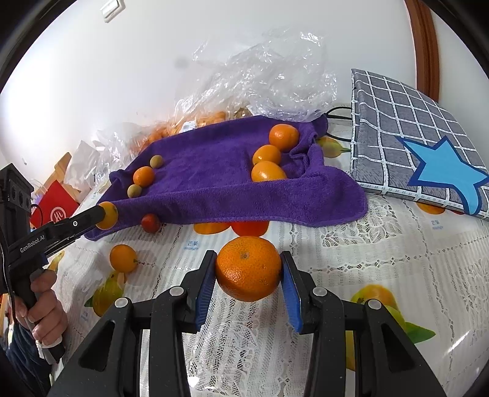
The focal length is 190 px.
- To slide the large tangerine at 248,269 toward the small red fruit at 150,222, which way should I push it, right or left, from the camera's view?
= left
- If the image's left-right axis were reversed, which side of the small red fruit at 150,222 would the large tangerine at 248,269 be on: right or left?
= left
